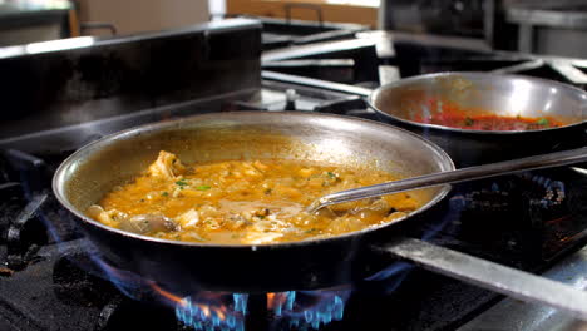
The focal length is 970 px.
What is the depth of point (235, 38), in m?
0.924
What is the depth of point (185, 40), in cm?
88.0
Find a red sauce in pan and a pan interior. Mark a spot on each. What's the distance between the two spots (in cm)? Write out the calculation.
Red sauce in pan: at (482, 119), depth ≈ 80.6 cm
Pan interior: at (246, 143), depth ≈ 69.4 cm
Gap in the image plane ≈ 19.3 cm
Depth gap = 80.6 - 69.4 = 11.2 cm
Straight-line distance = sqrt(gap in the image plane^2 + depth gap^2) = sqrt(19.3^2 + 11.2^2) = 22.3 cm
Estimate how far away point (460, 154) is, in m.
0.652
